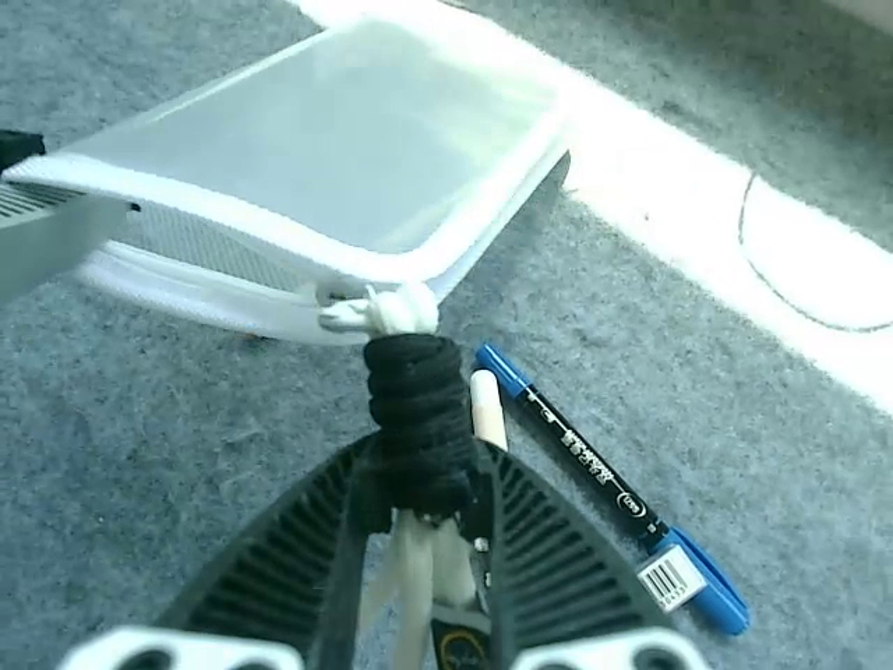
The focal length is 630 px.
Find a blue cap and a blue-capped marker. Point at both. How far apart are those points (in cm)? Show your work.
Blue cap: at (491, 359), depth ≈ 25.5 cm
Blue-capped marker: at (720, 603), depth ≈ 22.1 cm
Offset across the image ≈ 11.5 cm
Depth offset = 25.5 − 22.1 = 3.4 cm
Distance = √(offset across the image² + depth offset²) = √(11.5² + 3.4²) = 12.0 cm
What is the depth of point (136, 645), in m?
0.070
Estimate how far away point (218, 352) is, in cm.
25.8
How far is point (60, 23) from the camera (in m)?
0.331
